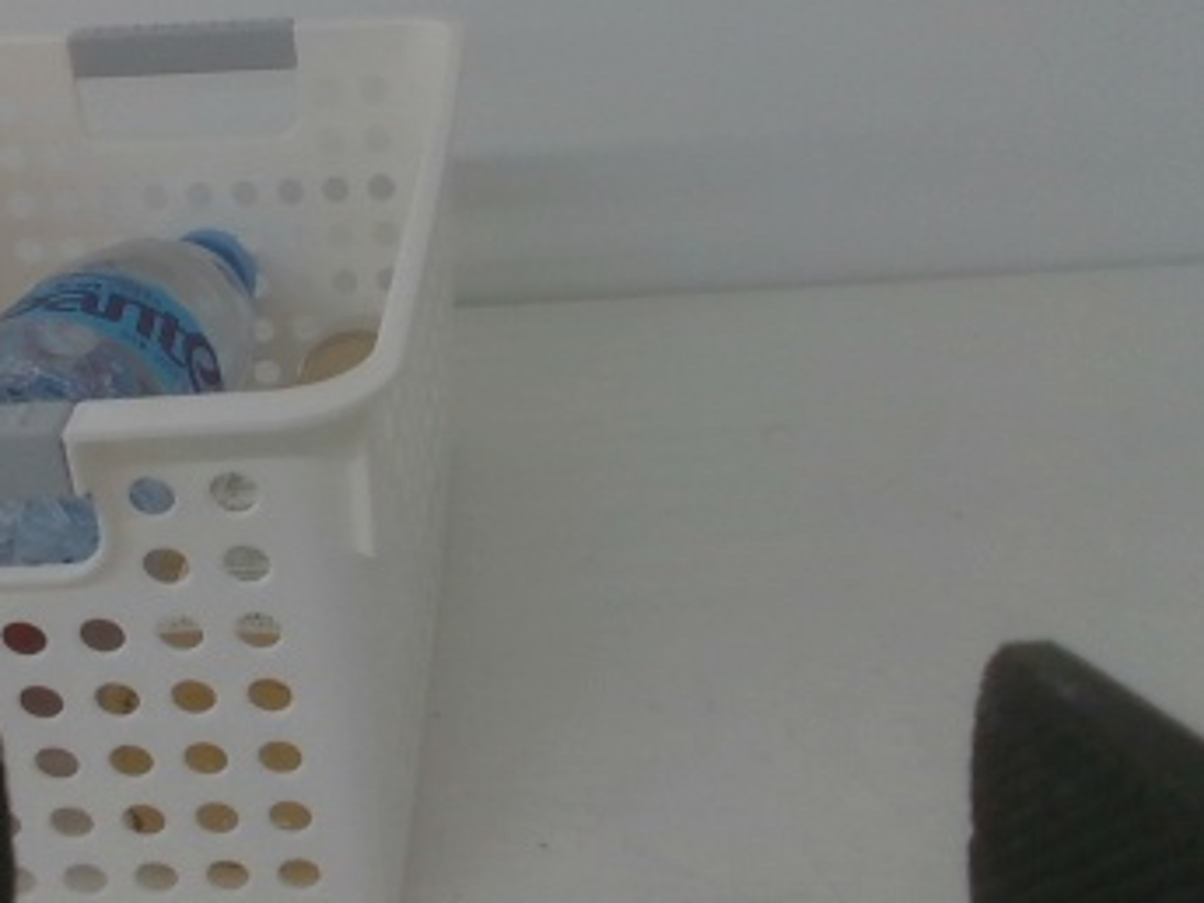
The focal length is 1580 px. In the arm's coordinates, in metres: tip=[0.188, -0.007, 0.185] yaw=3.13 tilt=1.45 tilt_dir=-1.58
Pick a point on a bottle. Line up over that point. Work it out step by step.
Bottle: pixel (134, 330)
Spot straight below the gripper: below the image
Error right in the image ≈ -0.080 m
Error up in the image ≈ 0.255 m
Image right, in the arm's axes = (cos(yaw), sin(yaw)) = (cos(3.13), sin(3.13)) = (-1.000, 0.012)
Image up, in the arm's axes = (-sin(yaw), cos(yaw)) = (-0.012, -1.000)
Move = error right · image right + error up · image up = -0.080 · (-1.000, 0.012) + 0.255 · (-0.012, -1.000) = (0.077, -0.256) m
Target = tip + move = (0.188, -0.007) + (0.077, -0.256) = (0.265, -0.263) m
Distance to move = √(0.077² + (-0.256)²) = 0.267 m
Lined up before moving (within 0.02 m)? 0.267 ≥ 0.02, so no
